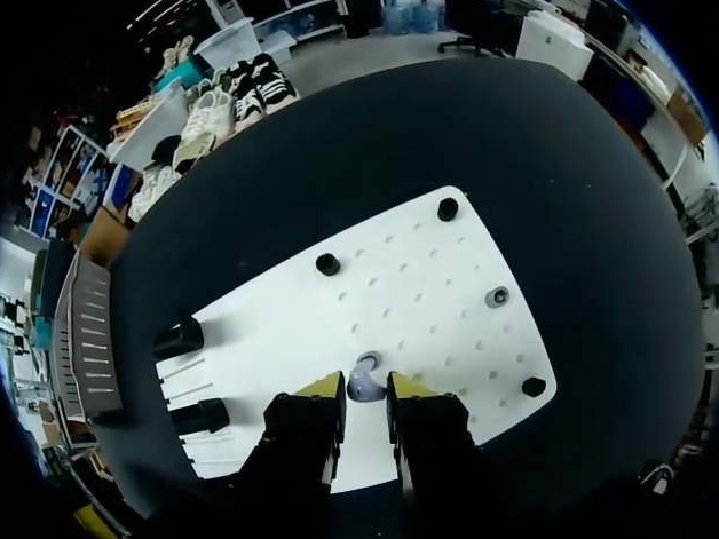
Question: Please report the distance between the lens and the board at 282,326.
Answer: 0.144 meters

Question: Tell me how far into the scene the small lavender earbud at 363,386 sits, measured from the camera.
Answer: 0.090 meters

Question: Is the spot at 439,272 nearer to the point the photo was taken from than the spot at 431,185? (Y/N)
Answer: Y

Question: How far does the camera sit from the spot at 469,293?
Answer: 0.129 meters

